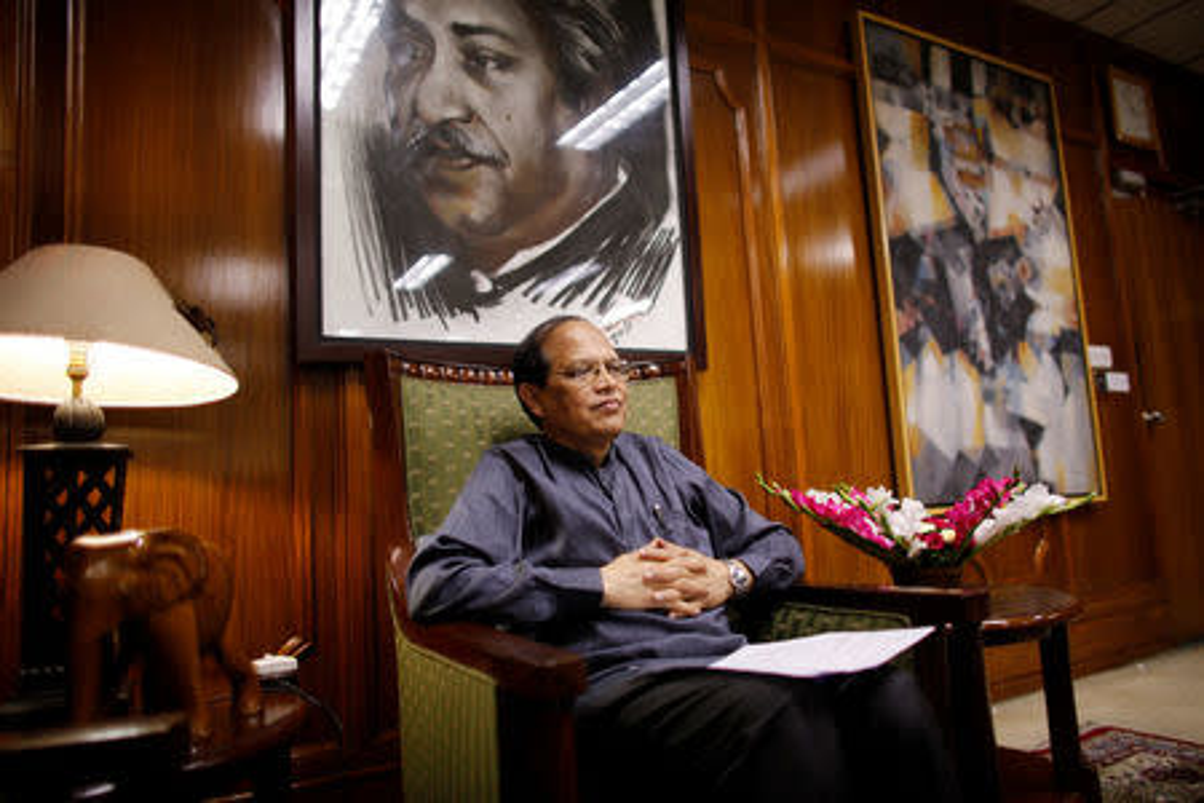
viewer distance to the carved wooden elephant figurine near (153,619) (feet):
3.4
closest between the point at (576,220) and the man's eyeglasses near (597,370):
man's eyeglasses near (597,370)
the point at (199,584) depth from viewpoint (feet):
3.5
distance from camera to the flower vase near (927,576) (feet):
4.9
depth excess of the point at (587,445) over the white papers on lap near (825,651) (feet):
1.0
